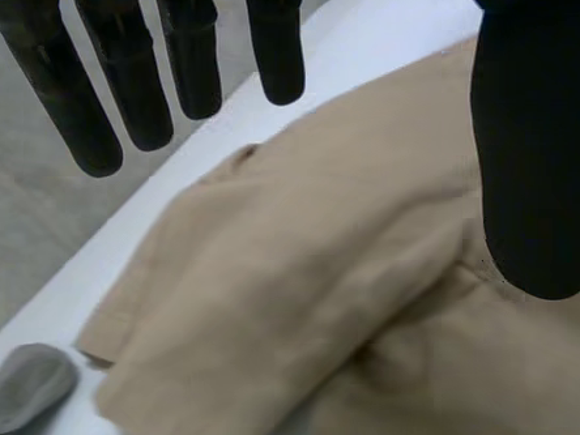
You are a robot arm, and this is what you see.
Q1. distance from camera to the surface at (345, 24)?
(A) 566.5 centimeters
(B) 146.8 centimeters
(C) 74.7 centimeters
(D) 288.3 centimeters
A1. C

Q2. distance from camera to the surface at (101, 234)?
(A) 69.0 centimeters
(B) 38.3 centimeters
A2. A

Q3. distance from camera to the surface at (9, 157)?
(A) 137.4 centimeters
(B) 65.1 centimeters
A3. B

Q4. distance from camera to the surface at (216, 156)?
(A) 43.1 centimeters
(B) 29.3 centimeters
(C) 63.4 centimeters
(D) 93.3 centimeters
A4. C

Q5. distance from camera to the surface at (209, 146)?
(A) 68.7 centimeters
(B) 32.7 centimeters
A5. A

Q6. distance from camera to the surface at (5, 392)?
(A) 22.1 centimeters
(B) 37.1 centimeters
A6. B

